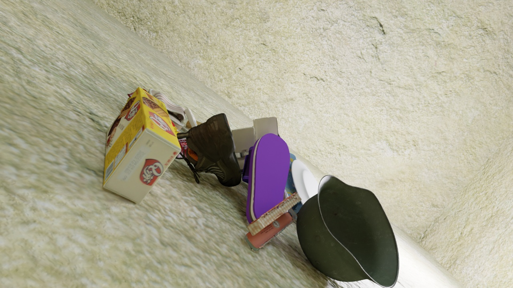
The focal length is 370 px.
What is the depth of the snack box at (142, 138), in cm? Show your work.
Edge pixels: (162, 102), (108, 190)
Real size parallel to the image plane: about 17.3 cm
Apparent size = sqrt((162 - 108)^2 + (190 - 102)^2) = 103 px
Distance from the camera = focal length * real size / apparent size = 370 * 17.3 / 103 = 62.1 cm
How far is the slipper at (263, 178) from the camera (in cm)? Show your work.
Edge pixels: (268, 133), (251, 222)
Real size parallel to the image plane: about 21.4 cm
Apparent size = sqrt((268 - 251)^2 + (222 - 133)^2) = 91 px
Distance from the camera = focal length * real size / apparent size = 370 * 21.4 / 91 = 87.0 cm
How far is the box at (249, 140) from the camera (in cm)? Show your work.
Edge pixels: (236, 156), (276, 118)
Real size parallel to the image plane: about 14.8 cm
Apparent size = sqrt((276 - 236)^2 + (156 - 118)^2) = 55 px
Distance from the camera = focal length * real size / apparent size = 370 * 14.8 / 55 = 99.6 cm
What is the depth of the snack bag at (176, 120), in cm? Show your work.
Edge pixels: (149, 89), (185, 154)
Real size parallel to the image plane: about 18.6 cm
Apparent size = sqrt((185 - 149)^2 + (154 - 89)^2) = 74 px
Distance from the camera = focal length * real size / apparent size = 370 * 18.6 / 74 = 93.0 cm
